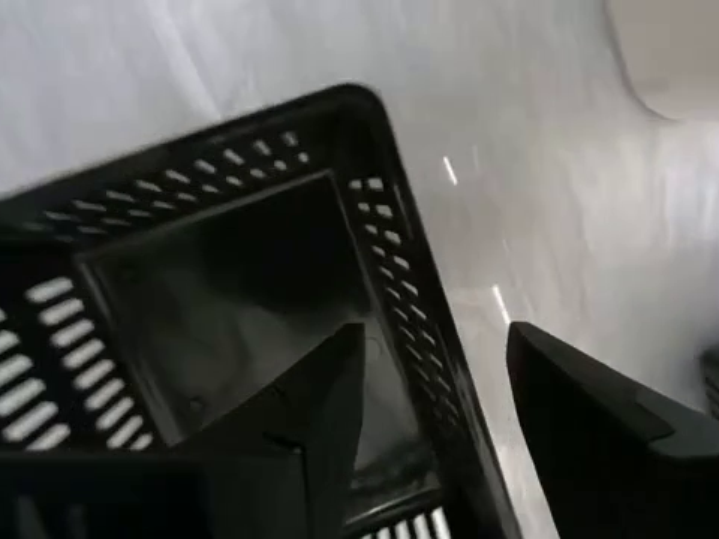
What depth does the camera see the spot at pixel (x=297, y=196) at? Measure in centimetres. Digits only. 15.8
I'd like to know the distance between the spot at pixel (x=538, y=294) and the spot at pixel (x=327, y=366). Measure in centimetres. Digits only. 11.1
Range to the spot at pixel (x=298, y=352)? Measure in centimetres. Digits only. 16.7
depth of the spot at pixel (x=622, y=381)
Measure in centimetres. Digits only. 7.4
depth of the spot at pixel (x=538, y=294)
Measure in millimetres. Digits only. 169
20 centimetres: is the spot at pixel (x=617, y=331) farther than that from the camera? No
